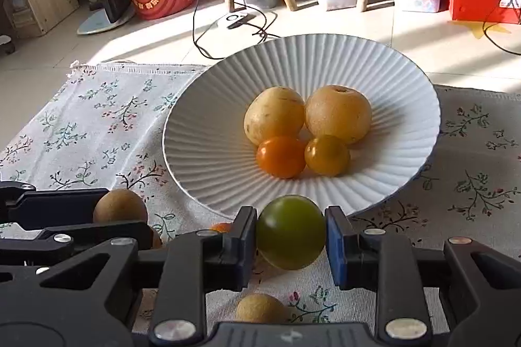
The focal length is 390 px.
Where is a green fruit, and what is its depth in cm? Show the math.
Location: (291, 231)
Opposite edges: (291, 195), (291, 270)
Apparent size = 270 - 195 = 75 px
Actual size ≈ 2.7 cm
Depth = focal length · actual size / apparent size = 390 · 2.7 / 75 = 14.0 cm
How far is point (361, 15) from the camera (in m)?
1.158
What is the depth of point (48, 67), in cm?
127.5
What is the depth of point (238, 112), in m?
0.332
